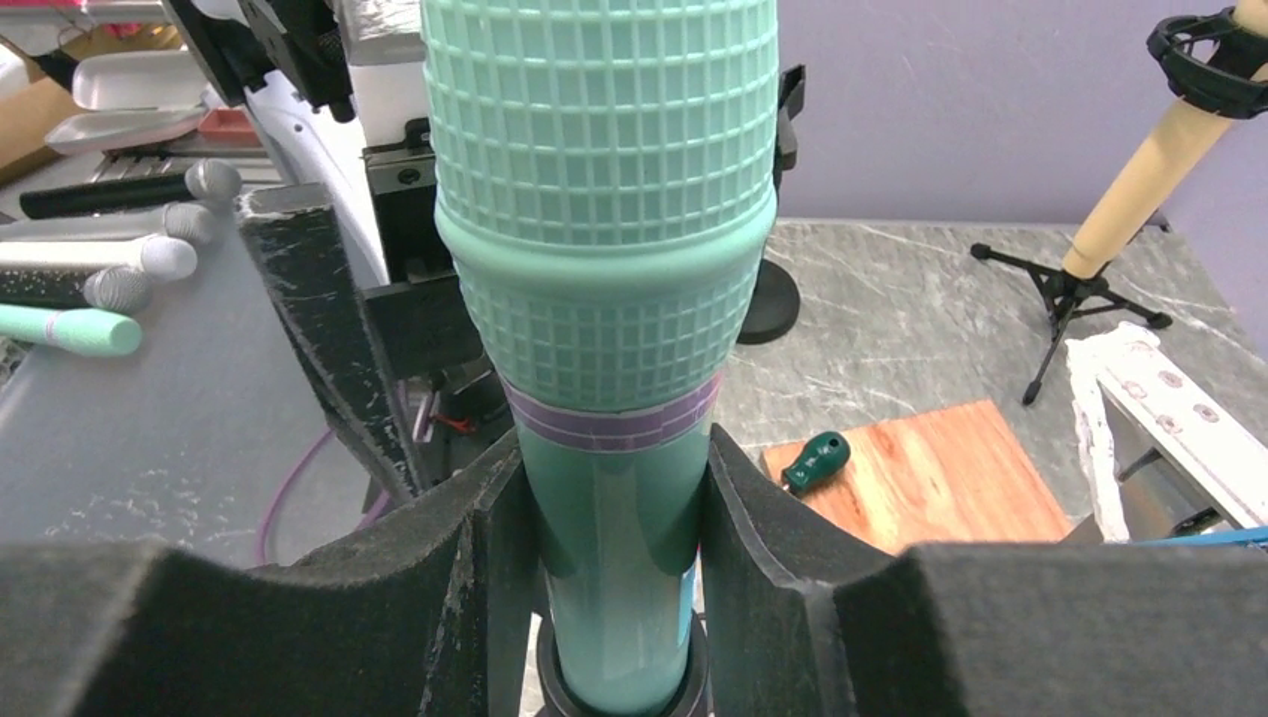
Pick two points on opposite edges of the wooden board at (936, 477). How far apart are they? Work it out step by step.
Actual span ≈ 18.5 cm
Opposite edges: (822, 486), (1035, 470)
Apparent span = sqrt((1035 - 822)^2 + (486 - 470)^2) = 214 px
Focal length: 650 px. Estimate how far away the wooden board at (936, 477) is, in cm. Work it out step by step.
Distance from the camera = focal length * actual span / apparent span = 650 * 18.5 / 214 = 56.2 cm
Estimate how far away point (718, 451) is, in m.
0.120
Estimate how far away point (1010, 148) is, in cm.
70.7
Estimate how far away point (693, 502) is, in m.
0.114
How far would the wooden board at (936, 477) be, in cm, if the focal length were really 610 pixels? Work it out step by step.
Distance from the camera = focal length * actual span / apparent span = 610 * 18.5 / 214 = 52.7 cm
